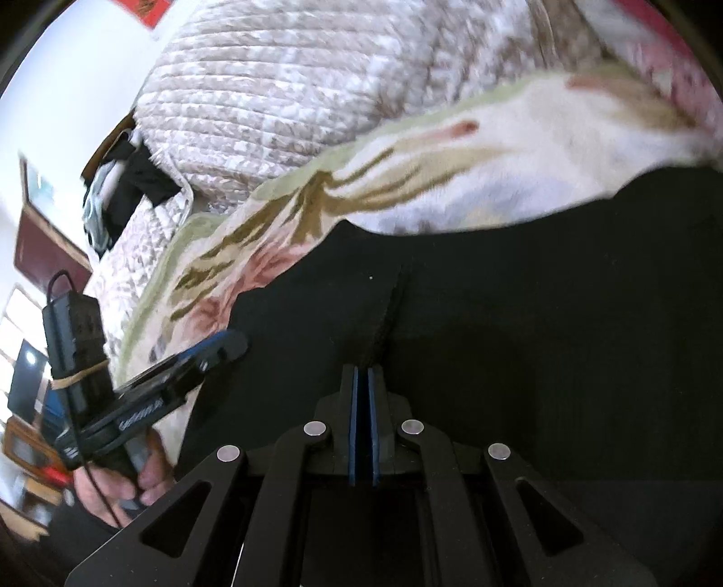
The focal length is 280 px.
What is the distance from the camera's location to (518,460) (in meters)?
0.06

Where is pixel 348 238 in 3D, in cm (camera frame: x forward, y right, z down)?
(19.9, -0.8, -4.7)

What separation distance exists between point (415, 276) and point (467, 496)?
0.391 feet

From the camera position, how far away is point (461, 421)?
0.10m

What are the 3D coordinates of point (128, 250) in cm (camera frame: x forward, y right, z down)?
(43.5, -49.4, -11.3)

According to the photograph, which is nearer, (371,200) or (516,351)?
(516,351)

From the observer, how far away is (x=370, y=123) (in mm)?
367

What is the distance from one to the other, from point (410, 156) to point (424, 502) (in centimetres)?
26.7

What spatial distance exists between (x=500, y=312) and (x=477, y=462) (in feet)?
0.24

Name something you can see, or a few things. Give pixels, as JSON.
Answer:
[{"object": "black box", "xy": [75, 343]}]

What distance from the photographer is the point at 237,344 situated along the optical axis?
183 millimetres

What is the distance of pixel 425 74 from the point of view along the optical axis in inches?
11.28

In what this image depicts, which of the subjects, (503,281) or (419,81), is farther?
(419,81)

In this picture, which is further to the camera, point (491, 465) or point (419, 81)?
point (419, 81)

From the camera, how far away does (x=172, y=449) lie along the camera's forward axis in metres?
0.22

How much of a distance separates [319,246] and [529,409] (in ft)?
0.59

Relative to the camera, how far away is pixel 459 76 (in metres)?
0.28

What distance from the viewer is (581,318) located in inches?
3.60
